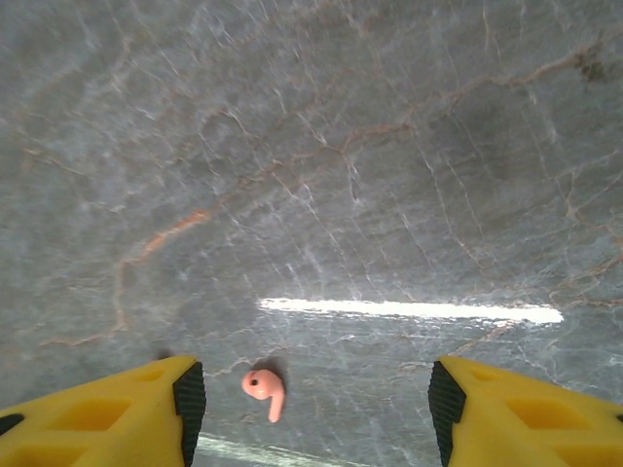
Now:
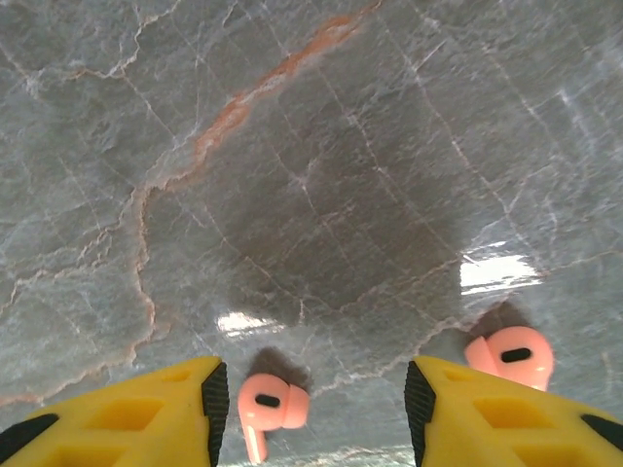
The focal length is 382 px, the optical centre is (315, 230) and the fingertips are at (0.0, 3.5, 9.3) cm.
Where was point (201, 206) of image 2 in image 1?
[144, 275]
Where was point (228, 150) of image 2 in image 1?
[156, 253]
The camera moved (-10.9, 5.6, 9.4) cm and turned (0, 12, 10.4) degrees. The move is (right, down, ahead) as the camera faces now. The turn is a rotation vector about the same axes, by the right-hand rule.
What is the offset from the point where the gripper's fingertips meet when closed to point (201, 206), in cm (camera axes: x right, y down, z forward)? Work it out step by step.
Match in image 1: (144, 275)
Lens distortion: small
With the camera's turn undone = (144, 275) rotated by (0, -12, -10.4) degrees = (50, 322)
Disparity in x = 50 - 201 = -151 px
Pixels from centre = 50 - 315 = -265 px
Depth = (focal length * move right - pixels from centre * move ahead) / disparity = (382 * (-10.9) - (-265) * 9.4) / (-151) = (-4163.8 - (-2491)) / (-151) = -1672.8 / (-151) = 11.1 cm
Right of the camera = (x - centre x) * depth / focal length = (201 - 315) * 11.1 / 382 = -3.3 cm
Down from the camera = (y - centre y) * depth / focal length = (206 - 230) * 11.1 / 382 = -0.7 cm
From the fingertips = (right, down, depth) - fingertips = (-3.3, -0.7, 11.1) - (0.0, 3.5, 9.3) = (-3.3, -4.2, 1.8) cm
If I closed now, would that point be between the fingertips? no
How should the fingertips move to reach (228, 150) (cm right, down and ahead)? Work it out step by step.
Match in image 1: (156, 253)
Lens distortion: small
With the camera's turn undone = (156, 253) rotated by (0, -12, -10.4) degrees = (60, 295)
Disparity in x = 60 - 228 = -168 px
Pixels from centre = 60 - 315 = -255 px
Depth = (focal length * move right - pixels from centre * move ahead) / disparity = (382 * (-10.9) - (-255) * 9.4) / (-168) = (-4163.8 - (-2397)) / (-168) = -1766.8 / (-168) = 10.5 cm
Right of the camera = (x - centre x) * depth / focal length = (228 - 315) * 10.5 / 382 = -2.4 cm
Down from the camera = (y - centre y) * depth / focal length = (150 - 230) * 10.5 / 382 = -2.2 cm
From the fingertips = (right, down, depth) - fingertips = (-2.4, -2.2, 10.5) - (0.0, 3.5, 9.3) = (-2.4, -5.7, 1.2) cm
If I closed now, would that point be between the fingertips? no
